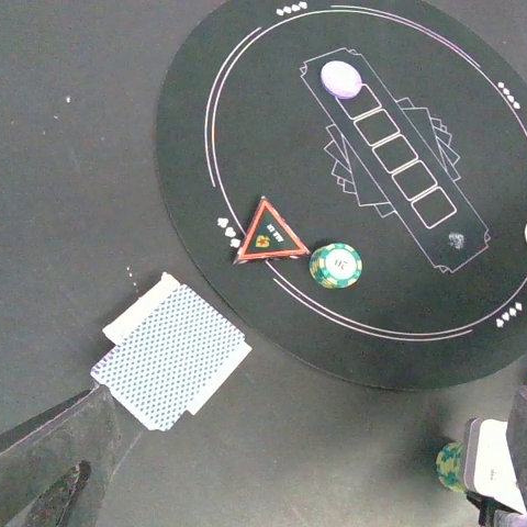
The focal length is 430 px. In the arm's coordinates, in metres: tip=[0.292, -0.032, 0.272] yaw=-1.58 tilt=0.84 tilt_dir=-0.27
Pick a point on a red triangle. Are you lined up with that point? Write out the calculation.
Red triangle: pixel (270, 238)
Going straight down, the gripper lands at: (220, 422)
Error right in the picture ≈ 0.030 m
Error up in the picture ≈ 0.153 m
Picture right, in the arm's axes = (cos(yaw), sin(yaw)) = (cos(-1.58), sin(-1.58)) = (-0.009, -1.000)
Picture up, in the arm's axes = (-sin(yaw), cos(yaw)) = (1.000, -0.009)
Move = error right * picture right + error up * picture up = 0.030 * (-0.009, -1.000) + 0.153 * (1.000, -0.009) = (0.153, -0.031) m
Target = tip + move = (0.292, -0.032) + (0.153, -0.031) = (0.445, -0.063) m
Distance to move = sqrt(0.153^2 + (-0.031)^2) = 0.156 m
Lined up (within 0.02 m)? 0.156 >= 0.02, so no
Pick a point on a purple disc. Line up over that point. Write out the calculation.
Purple disc: pixel (342, 79)
Going straight down, the gripper lands at: (220, 422)
Error right in the picture ≈ 0.100 m
Error up in the picture ≈ 0.351 m
Picture right, in the arm's axes = (cos(yaw), sin(yaw)) = (cos(-1.58), sin(-1.58)) = (-0.009, -1.000)
Picture up, in the arm's axes = (-sin(yaw), cos(yaw)) = (1.000, -0.009)
Move = error right * picture right + error up * picture up = 0.100 * (-0.009, -1.000) + 0.351 * (1.000, -0.009) = (0.350, -0.103) m
Target = tip + move = (0.292, -0.032) + (0.350, -0.103) = (0.642, -0.135) m
Distance to move = sqrt(0.350^2 + (-0.103)^2) = 0.365 m
Lined up before the move (within 0.02 m)? 0.365 >= 0.02, so no
